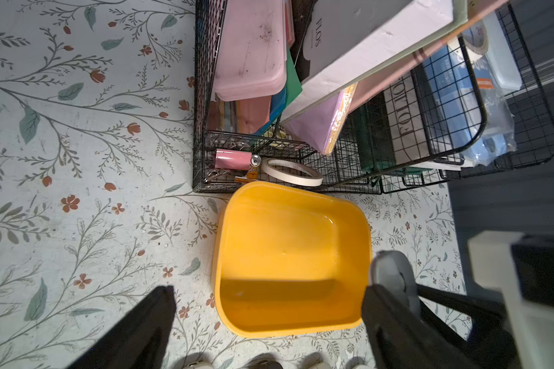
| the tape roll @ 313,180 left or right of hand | right |
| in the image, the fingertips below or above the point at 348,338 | above |
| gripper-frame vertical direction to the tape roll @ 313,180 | down |
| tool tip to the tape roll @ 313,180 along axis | 19.9 centimetres |
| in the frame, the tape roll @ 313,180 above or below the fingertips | above |
